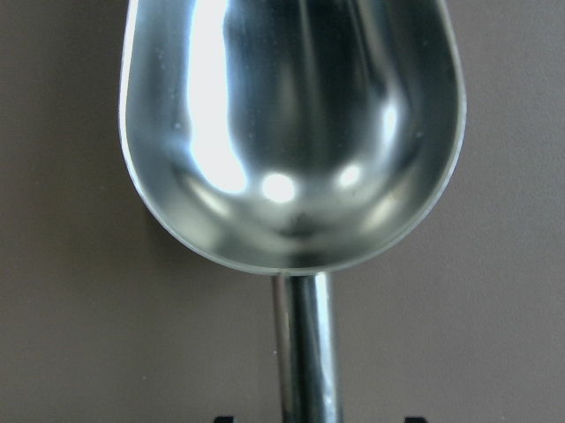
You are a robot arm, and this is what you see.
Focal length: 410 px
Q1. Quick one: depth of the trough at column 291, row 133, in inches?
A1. About 5.5 in

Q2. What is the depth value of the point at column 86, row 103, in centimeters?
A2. About 16.1 cm

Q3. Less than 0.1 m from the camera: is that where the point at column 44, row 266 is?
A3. Nope

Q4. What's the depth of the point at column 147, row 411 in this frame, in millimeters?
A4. About 178 mm

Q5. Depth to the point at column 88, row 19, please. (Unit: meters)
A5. About 0.157 m

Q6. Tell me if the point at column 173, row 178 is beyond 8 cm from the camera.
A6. Yep

